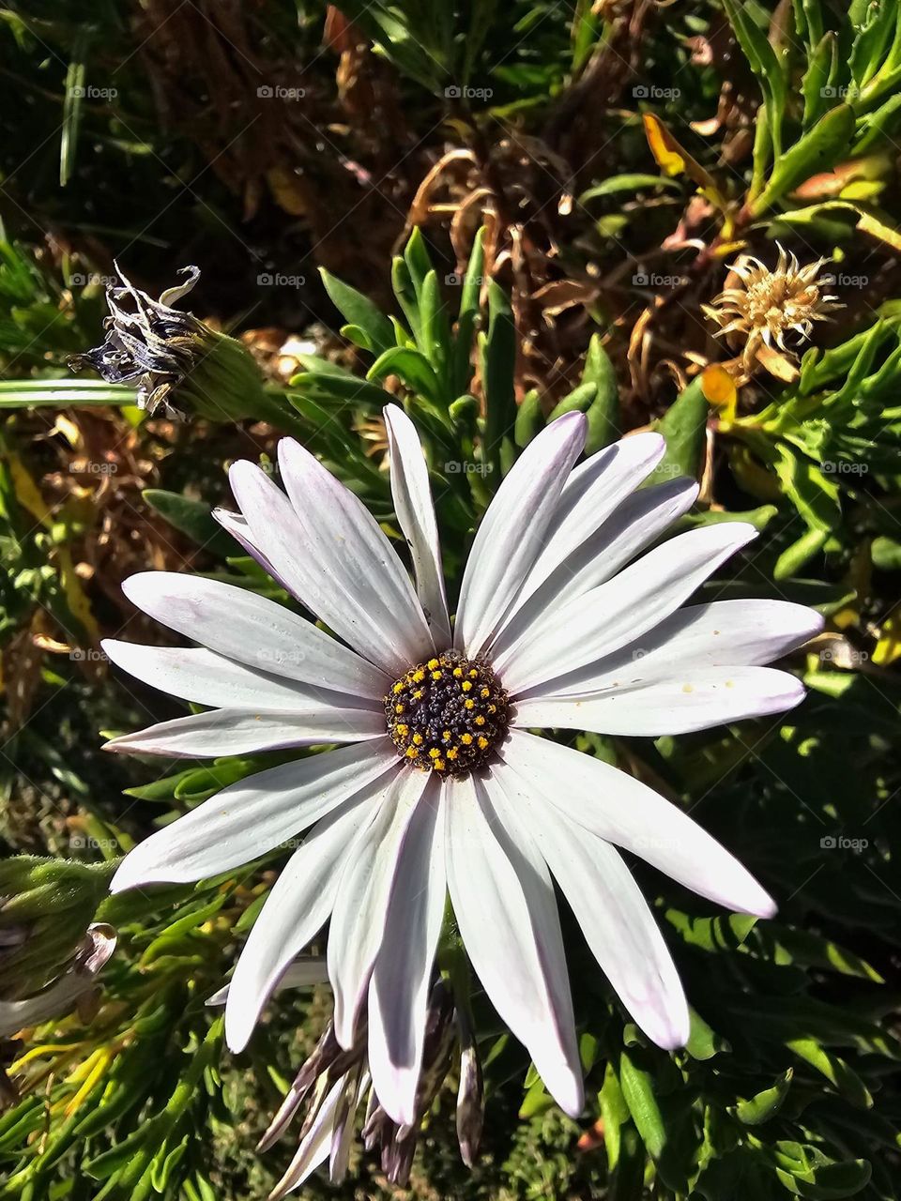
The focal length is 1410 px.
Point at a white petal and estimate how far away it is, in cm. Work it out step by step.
Location: (511, 934)
Edge pixels: (459, 781), (574, 1115)
Span in the image = sqrt((574 - 459)^2 + (1115 - 781)^2) = 353 px
Physical span ≈ 3.4 cm
Depth = focal length * physical span / span in the image = 1410 * 3.4 / 353 = 13.6 cm
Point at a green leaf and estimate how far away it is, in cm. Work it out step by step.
Location: (498, 375)
Edge pixels: (496, 485), (498, 286)
Span in the image = sqrt((498 - 496)^2 + (485 - 286)^2) = 199 px
Physical span ≈ 2.6 cm
Depth = focal length * physical span / span in the image = 1410 * 2.6 / 199 = 18.4 cm
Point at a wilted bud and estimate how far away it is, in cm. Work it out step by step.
Location: (175, 358)
Edge pixels: (107, 317), (268, 411)
Span in the image = sqrt((268 - 107)^2 + (411 - 317)^2) = 186 px
Physical span ≈ 2.2 cm
Depth = focal length * physical span / span in the image = 1410 * 2.2 / 186 = 16.7 cm
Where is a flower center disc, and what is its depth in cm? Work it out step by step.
Location: (447, 713)
Edge pixels: (394, 745), (498, 683)
Span in the image = sqrt((498 - 394)^2 + (745 - 683)^2) = 121 px
Physical span ≈ 1.4 cm
Depth = focal length * physical span / span in the image = 1410 * 1.4 / 121 = 16.3 cm
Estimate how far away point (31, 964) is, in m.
0.148
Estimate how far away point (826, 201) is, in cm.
19.1
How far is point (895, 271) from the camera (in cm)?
19.9
